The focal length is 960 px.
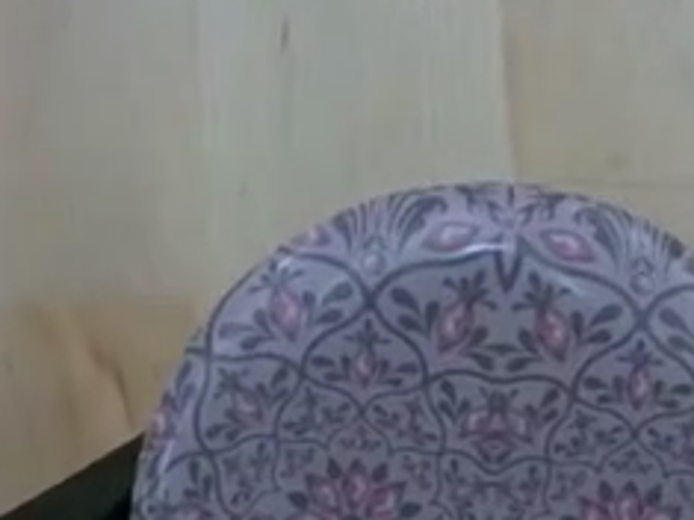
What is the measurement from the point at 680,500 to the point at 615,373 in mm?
12

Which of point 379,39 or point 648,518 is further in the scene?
point 379,39

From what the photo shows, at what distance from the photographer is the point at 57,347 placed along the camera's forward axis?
13.4 cm

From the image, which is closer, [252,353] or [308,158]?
[252,353]

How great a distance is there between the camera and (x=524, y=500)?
0.252 ft

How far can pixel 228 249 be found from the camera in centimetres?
13.6

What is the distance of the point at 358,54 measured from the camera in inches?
5.59

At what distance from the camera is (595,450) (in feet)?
0.253

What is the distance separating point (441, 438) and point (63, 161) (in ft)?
0.272

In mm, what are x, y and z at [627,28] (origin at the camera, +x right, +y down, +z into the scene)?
(42, -34, 143)

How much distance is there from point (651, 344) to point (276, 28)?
0.085 metres

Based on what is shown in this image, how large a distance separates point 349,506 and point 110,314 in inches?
2.64

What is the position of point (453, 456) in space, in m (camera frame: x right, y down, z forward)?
(0.009, 0.016, 0.078)

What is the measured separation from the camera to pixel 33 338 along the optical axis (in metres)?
0.134

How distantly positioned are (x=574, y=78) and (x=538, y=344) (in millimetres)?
73

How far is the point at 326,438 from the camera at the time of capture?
7.9cm

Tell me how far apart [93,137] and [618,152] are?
7.6 cm

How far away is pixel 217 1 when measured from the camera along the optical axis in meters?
0.144

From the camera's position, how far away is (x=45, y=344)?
13.4cm

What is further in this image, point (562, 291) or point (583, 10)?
point (583, 10)

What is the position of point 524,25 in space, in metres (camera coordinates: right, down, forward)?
(0.026, -0.035, 0.143)
